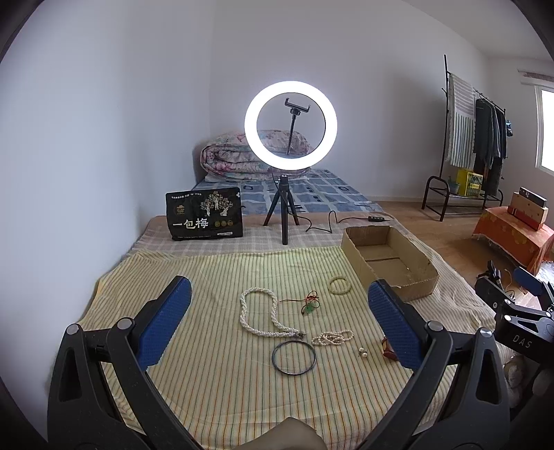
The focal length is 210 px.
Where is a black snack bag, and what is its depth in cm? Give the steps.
Pixel: (204, 214)
Endpoints: (202, 189), (206, 239)
Size in the image = sqrt((206 - 202)**2 + (239 - 189)**2) = 50 px
Actual size ~ 15.0 cm
Depth = focal length * actual size / size in the image = 210 * 15.0 / 50 = 63.0 cm
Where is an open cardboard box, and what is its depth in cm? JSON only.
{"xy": [387, 259], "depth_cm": 52.7}
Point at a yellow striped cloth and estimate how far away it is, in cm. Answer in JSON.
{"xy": [215, 380], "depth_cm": 24.1}
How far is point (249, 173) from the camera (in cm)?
133.5
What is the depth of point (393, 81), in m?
1.548
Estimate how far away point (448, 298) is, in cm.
37.0
